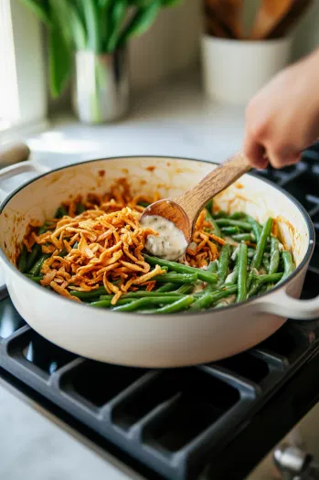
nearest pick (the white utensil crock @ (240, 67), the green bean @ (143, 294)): green bean
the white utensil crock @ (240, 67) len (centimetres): 14.0
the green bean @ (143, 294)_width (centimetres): 0.7
